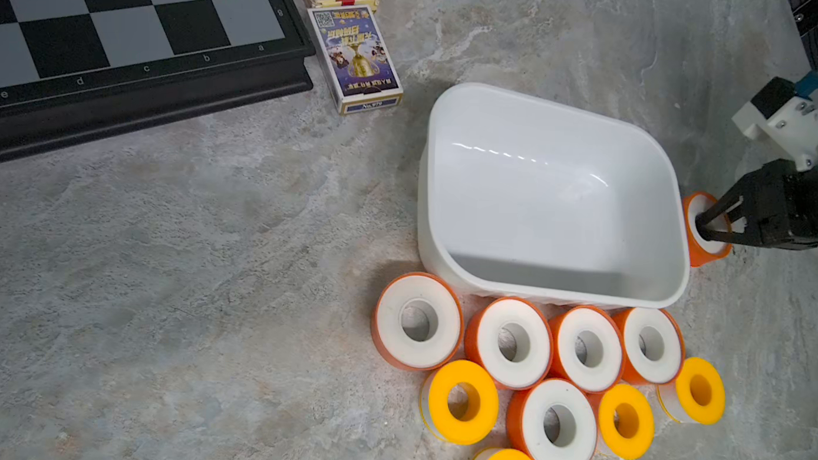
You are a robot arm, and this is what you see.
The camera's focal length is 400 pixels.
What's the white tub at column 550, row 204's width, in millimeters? 168 millimeters
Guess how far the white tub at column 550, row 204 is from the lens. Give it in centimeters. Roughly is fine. 40 centimeters
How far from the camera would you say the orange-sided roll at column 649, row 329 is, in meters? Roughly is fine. 0.38 meters
